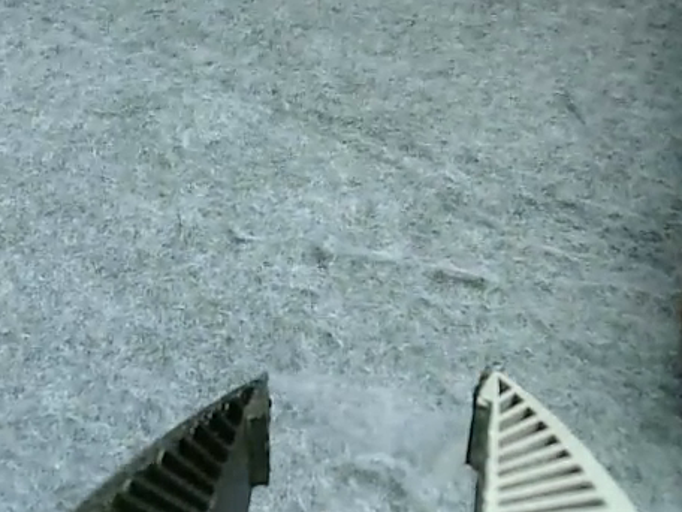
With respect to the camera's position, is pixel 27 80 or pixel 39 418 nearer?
pixel 39 418

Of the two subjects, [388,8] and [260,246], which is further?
[388,8]

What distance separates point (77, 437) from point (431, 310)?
0.102m

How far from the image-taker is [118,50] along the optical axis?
0.789 feet

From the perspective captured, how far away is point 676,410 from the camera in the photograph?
0.175 meters

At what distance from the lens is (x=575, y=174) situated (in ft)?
0.688

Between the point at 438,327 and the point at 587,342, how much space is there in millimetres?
39

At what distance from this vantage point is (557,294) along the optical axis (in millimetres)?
191

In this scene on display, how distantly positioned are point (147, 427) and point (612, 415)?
0.121m

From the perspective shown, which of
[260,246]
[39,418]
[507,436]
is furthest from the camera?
[260,246]

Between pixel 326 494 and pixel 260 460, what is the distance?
5.2cm

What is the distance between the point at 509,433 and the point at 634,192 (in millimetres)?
124

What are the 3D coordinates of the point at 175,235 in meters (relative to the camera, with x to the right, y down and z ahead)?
(-0.050, -0.006, 0.203)

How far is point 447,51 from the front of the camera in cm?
23.5

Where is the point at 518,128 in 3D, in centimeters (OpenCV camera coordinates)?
(5.5, -4.0, 21.9)

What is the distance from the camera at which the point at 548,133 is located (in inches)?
8.54

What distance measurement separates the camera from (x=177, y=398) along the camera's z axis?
178mm

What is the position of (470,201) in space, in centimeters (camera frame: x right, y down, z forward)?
(3.9, -1.6, 20.6)

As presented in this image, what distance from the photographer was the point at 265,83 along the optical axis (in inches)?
9.09

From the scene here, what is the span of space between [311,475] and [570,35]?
169 millimetres

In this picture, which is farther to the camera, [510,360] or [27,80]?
[27,80]

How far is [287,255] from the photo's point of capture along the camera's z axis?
0.199m

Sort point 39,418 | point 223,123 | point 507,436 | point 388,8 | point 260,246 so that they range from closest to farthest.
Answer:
point 507,436 < point 39,418 < point 260,246 < point 223,123 < point 388,8
